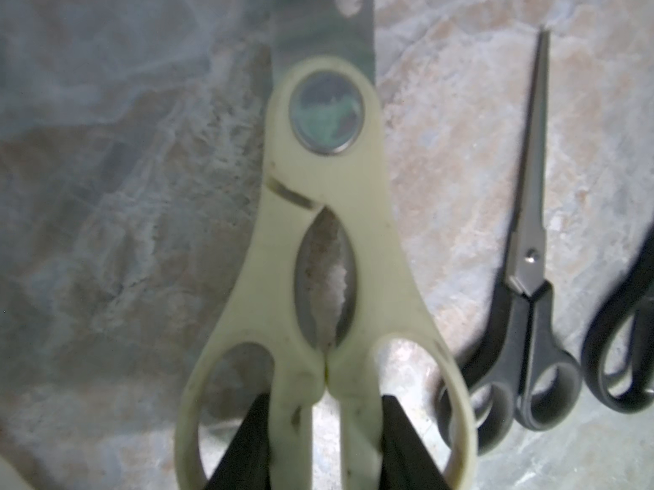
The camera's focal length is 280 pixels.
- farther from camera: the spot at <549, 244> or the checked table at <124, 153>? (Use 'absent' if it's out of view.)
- absent
- Report the depth value at the spot at <641, 199>.
- 11.5 cm
- Find the grey marbled table. Give the pixel, then the depth in centimetres. (Use 'absent' if it's out of view.)
- <77, 211>, 7.2 cm
